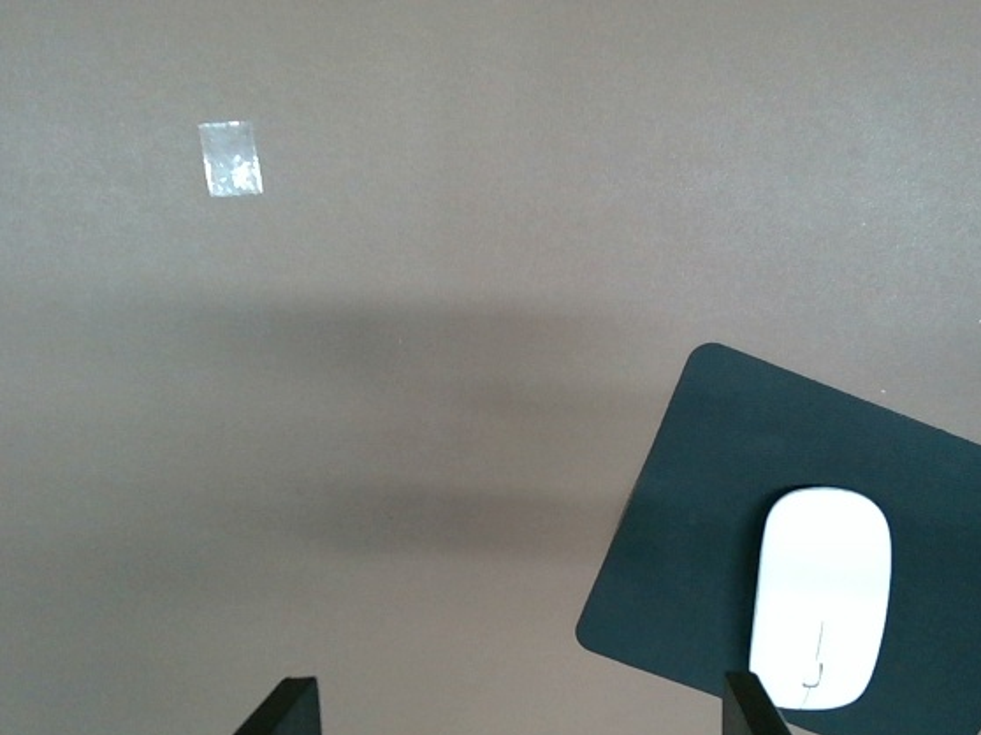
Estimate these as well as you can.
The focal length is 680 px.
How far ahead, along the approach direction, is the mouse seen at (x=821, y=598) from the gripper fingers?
Along the tool axis, the mouse seen at (x=821, y=598) sits beyond the tool tip by 0.111 metres.

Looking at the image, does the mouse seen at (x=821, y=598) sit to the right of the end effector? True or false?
true

